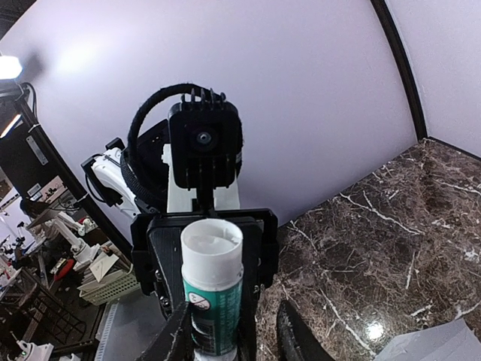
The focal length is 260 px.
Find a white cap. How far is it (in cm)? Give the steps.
Pixel: (211, 241)
Opposite edges: (183, 254), (241, 254)
Span in pixels = 241 - 183 = 58 px
Actual span ≈ 2.0 cm
Distance = focal length × actual span / span in pixels = 260 × 2.0 / 58 = 9.0 cm
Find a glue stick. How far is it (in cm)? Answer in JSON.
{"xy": [213, 270], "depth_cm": 8.0}
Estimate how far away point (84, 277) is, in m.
0.814
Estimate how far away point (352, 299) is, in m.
0.406
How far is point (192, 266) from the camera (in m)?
0.082
